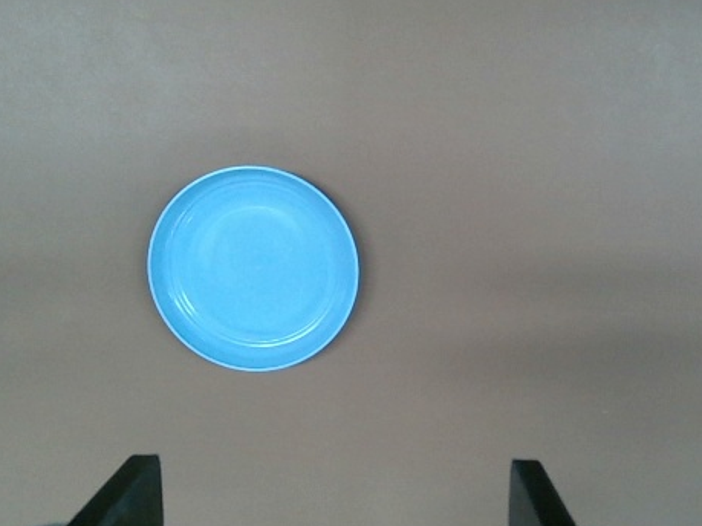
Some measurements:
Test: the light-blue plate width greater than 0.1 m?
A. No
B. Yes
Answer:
B. Yes
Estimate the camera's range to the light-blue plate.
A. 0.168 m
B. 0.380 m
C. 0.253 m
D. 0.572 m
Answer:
D. 0.572 m
